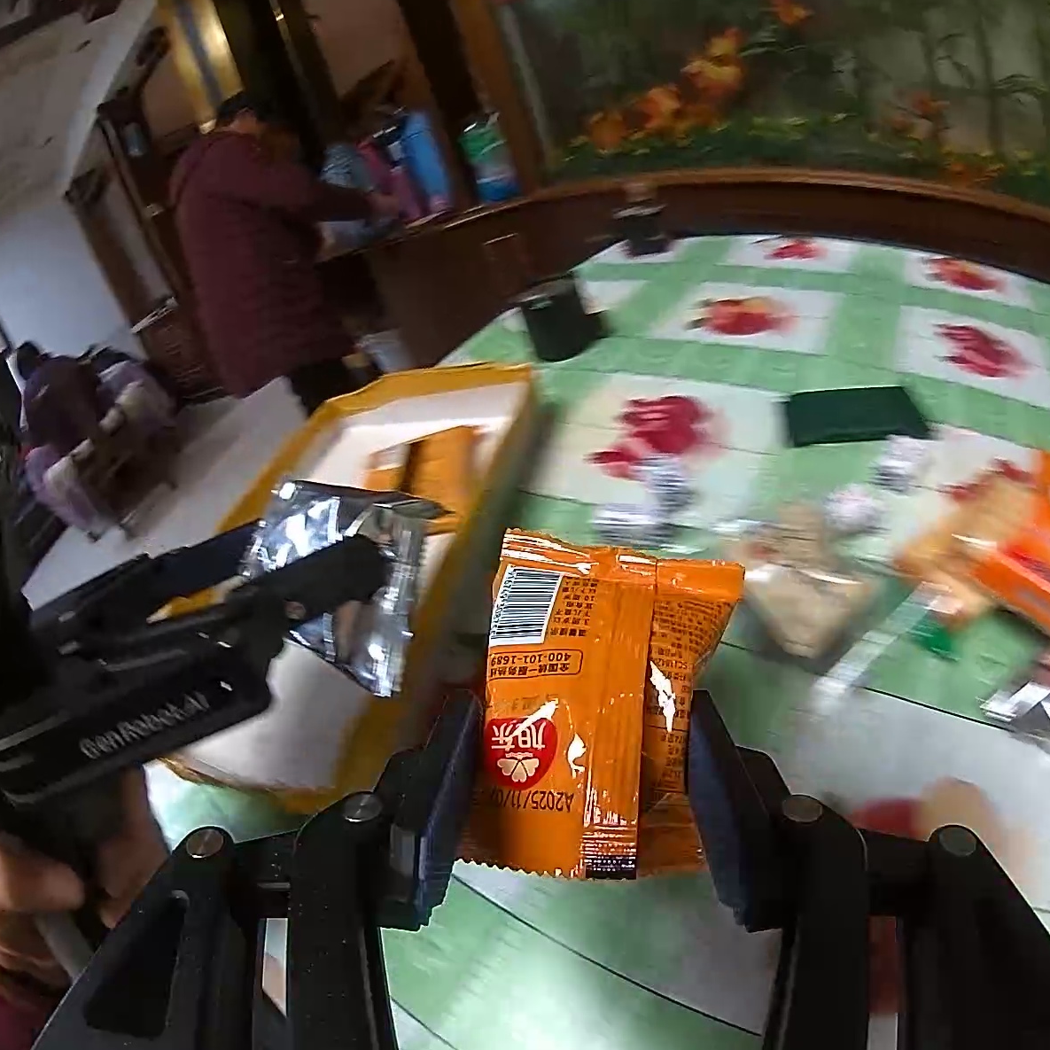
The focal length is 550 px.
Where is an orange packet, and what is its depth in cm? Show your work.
Position in the image: (571, 623)
Endpoints: (486, 696), (642, 716)
Span in the image = √((642 − 486)² + (716 − 696)²) = 157 px
True span ≈ 3.3 cm
Distance from the camera = focal length × true span / span in the image = 550 × 3.3 / 157 = 11.6 cm
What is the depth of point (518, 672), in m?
0.116
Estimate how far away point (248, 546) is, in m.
0.199
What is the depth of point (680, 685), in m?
0.115
